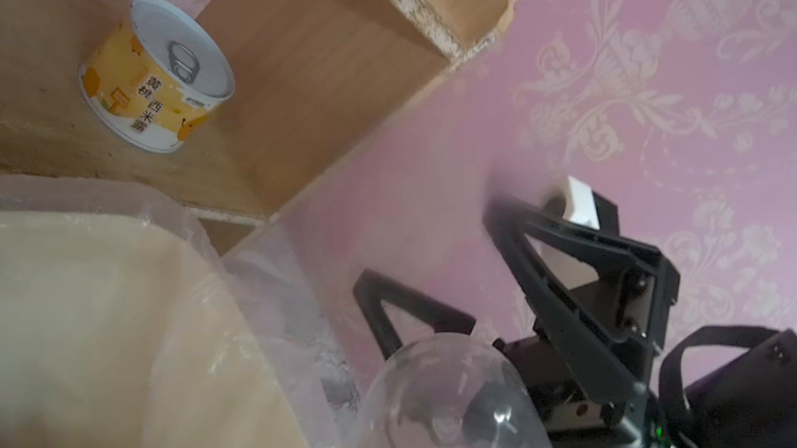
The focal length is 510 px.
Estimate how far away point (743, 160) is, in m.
0.64
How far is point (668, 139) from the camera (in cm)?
67.2
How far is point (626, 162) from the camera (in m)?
0.69
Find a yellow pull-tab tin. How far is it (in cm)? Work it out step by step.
Pixel: (156, 85)
Opposite edges: (104, 125), (202, 28)
Size in the image = sqrt((202 - 104)^2 + (125 - 28)^2) = 138 px
Real size ≈ 9.4 cm
Depth = focal length * real size / size in the image = 510 * 9.4 / 138 = 34.7 cm
